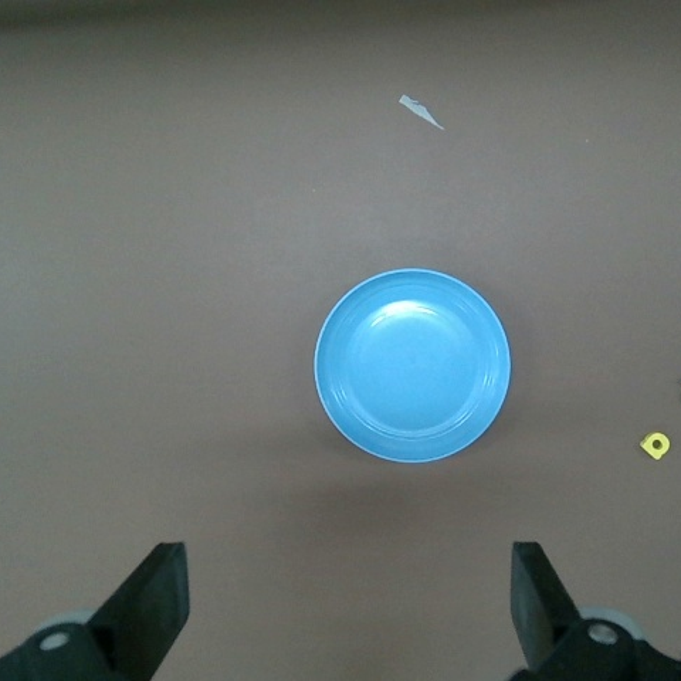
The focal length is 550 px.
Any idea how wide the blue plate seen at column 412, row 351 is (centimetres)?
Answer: 19.6 centimetres.
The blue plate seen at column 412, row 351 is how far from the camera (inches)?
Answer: 22.5 inches.
